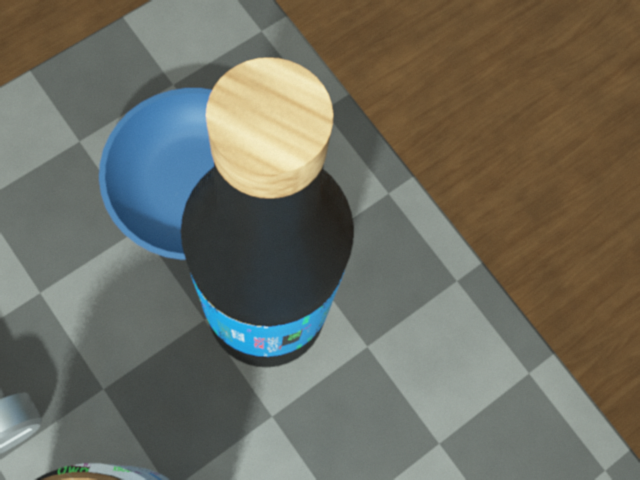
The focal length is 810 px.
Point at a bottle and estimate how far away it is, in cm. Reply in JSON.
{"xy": [267, 214], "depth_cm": 21.8}
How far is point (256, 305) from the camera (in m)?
0.269
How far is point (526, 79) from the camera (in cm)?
141.5
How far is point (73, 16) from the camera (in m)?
1.391
